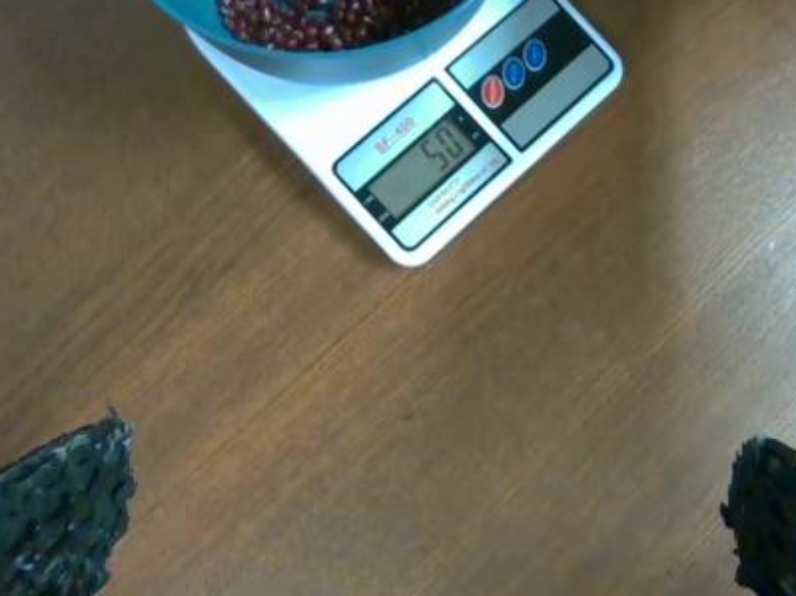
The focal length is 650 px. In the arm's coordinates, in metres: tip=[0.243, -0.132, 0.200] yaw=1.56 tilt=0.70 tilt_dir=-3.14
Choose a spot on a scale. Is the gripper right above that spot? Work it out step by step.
Scale: at (415, 140)
Spot straight below the gripper: (442, 420)
Error right in the image: about -0.014 m
Error up in the image: about 0.131 m
Image right, in the arm's axes = (cos(yaw), sin(yaw)) = (cos(1.56), sin(1.56)) = (0.011, 1.000)
Image up, in the arm's axes = (-sin(yaw), cos(yaw)) = (-1.000, 0.011)
Move = error right * image right + error up * image up = -0.014 * (0.011, 1.000) + 0.131 * (-1.000, 0.011) = (-0.131, -0.013) m
Target = tip + move = (0.243, -0.132) + (-0.131, -0.013) = (0.112, -0.145) m
Distance to move = sqrt((-0.131)^2 + (-0.013)^2) = 0.132 m
Lined up (within 0.02 m)? 0.132 >= 0.02, so no
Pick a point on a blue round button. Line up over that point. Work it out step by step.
Blue round button: at (535, 50)
Spot straight below the gripper: (442, 420)
Error right in the image: about 0.044 m
Error up in the image: about 0.179 m
Image right, in the arm's axes = (cos(yaw), sin(yaw)) = (cos(1.56), sin(1.56)) = (0.011, 1.000)
Image up, in the arm's axes = (-sin(yaw), cos(yaw)) = (-1.000, 0.011)
Move = error right * image right + error up * image up = 0.044 * (0.011, 1.000) + 0.179 * (-1.000, 0.011) = (-0.179, 0.046) m
Target = tip + move = (0.243, -0.132) + (-0.179, 0.046) = (0.064, -0.086) m
Distance to move = sqrt((-0.179)^2 + 0.046^2) = 0.185 m
Lined up to begin with (within 0.02 m)? 0.185 >= 0.02, so no
